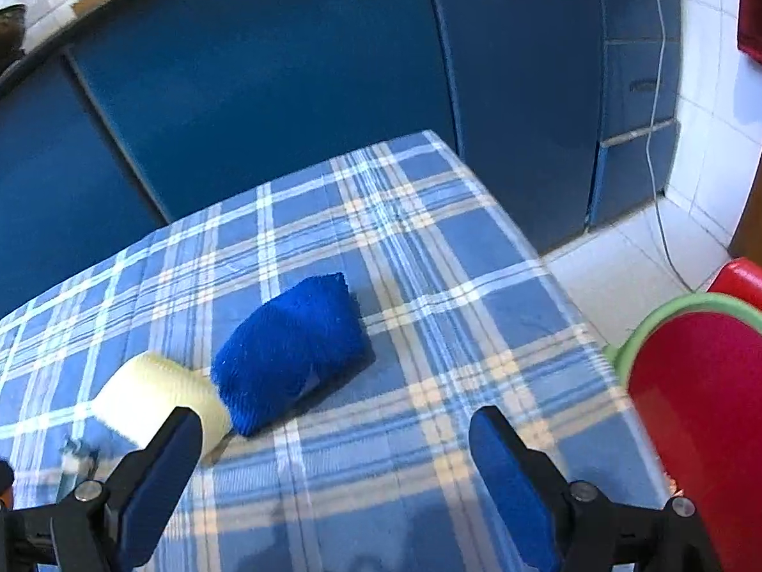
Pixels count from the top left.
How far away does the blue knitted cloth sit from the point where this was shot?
17.7cm.
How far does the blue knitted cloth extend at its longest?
7.7cm.
